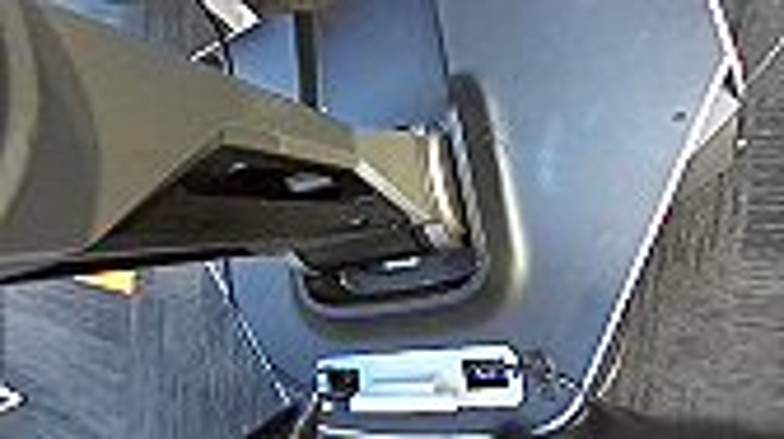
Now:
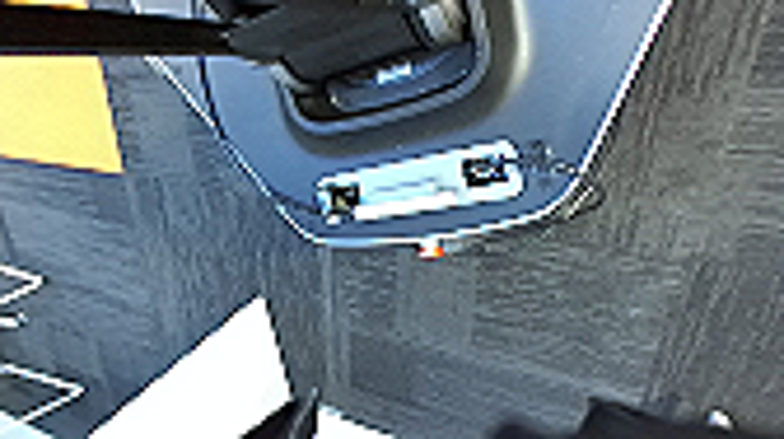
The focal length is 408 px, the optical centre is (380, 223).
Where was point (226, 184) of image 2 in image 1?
[231, 335]
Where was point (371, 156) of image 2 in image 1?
[371, 343]
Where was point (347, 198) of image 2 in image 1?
[346, 384]
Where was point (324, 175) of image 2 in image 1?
[325, 356]
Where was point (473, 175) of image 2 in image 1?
[474, 374]
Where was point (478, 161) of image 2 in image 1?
[478, 362]
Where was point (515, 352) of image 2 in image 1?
out of view
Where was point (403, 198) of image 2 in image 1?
[401, 395]
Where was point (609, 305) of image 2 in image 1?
out of view
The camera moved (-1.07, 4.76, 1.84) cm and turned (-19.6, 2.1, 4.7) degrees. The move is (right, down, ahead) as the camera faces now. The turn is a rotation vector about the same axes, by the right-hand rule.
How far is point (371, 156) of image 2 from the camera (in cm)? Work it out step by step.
Same point in image 1: (371, 343)
Lens distortion: small
Without the rotation = (371, 343) rotated by (19.6, -2.1, -4.7) degrees = (360, 201)
Shift in y = 201 − 156 = 45 px
Pixels from centre = 201 − 223 = -22 px
Depth = (focal length × move down − pixels from centre × move ahead) / shift = (408 × 4.76 − (-22) × 1.84) / 45 = (1942.08 − (-40.48)) / 45 = 1982.56 / 45 = 44.1 cm
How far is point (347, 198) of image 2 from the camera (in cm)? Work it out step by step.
Same point in image 1: (346, 384)
Lens distortion: small
Without the rotation = (346, 384) rotated by (19.6, -2.1, -4.7) degrees = (341, 240)
Shift in y = 240 − 198 = 42 px
Pixels from centre = 240 − 223 = 17 px
Depth = (focal length × move down − pixels from centre × move ahead) / shift = (408 × 4.76 − 17 × 1.84) / 42 = (1942.08 − 31.28) / 42 = 1910.8 / 42 = 45.5 cm
